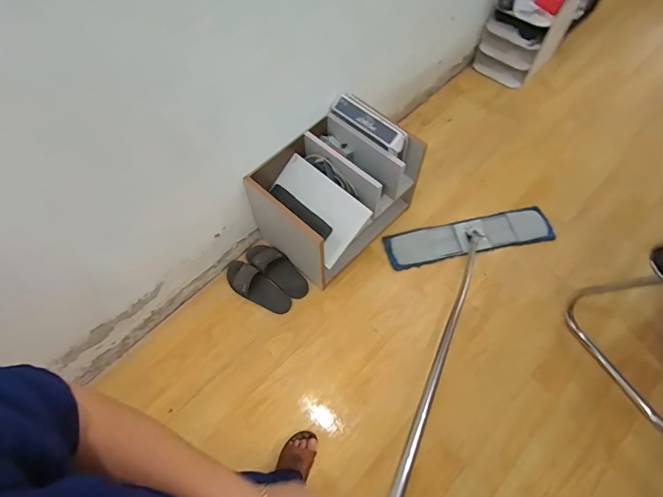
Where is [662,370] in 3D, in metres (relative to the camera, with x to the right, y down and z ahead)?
(1.060, 0.392, 1.329)

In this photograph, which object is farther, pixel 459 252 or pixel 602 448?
pixel 459 252

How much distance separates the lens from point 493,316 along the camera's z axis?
139.2 cm

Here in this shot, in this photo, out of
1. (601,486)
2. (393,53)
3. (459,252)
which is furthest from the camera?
(393,53)

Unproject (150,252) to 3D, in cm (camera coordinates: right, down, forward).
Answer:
(-47.9, 1.1, 110.1)

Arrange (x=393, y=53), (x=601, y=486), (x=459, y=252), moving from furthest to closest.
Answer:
1. (x=393, y=53)
2. (x=459, y=252)
3. (x=601, y=486)

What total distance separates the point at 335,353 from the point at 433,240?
0.541m

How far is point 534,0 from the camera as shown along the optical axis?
5.442ft

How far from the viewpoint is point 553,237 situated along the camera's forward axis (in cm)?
150.5

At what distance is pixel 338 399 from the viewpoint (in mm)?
1253

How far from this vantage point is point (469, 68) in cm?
197.3

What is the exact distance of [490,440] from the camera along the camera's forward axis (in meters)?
1.168

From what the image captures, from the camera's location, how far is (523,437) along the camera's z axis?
119.6cm

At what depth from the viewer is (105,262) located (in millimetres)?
991

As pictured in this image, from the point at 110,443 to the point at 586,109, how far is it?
2166 millimetres

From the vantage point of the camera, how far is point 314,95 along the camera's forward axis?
48.67 inches

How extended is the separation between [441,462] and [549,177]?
3.830ft

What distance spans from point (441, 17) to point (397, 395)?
57.47 inches

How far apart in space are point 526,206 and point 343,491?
1184 millimetres

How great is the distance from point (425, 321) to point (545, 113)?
114.3 cm

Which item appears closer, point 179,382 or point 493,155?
point 179,382

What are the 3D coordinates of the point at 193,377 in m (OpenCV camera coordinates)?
(-0.426, 0.400, 1.285)
